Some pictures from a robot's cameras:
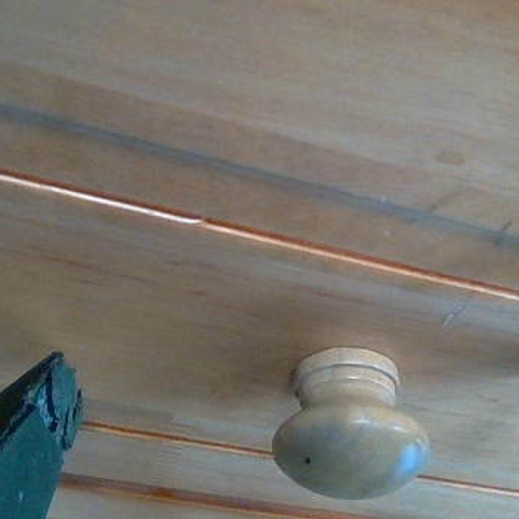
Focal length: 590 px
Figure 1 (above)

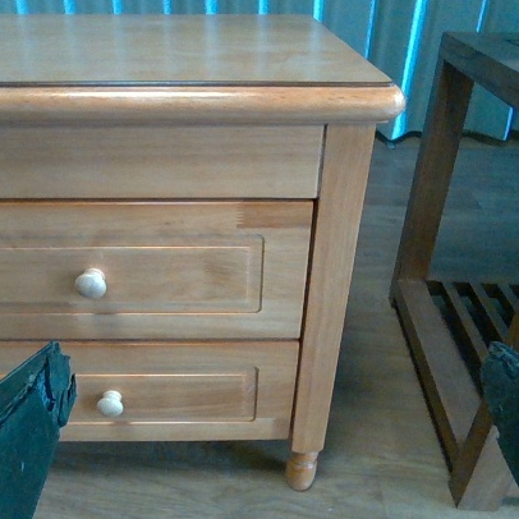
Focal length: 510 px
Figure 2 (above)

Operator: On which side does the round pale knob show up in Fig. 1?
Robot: right
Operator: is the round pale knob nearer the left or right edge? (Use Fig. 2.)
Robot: left
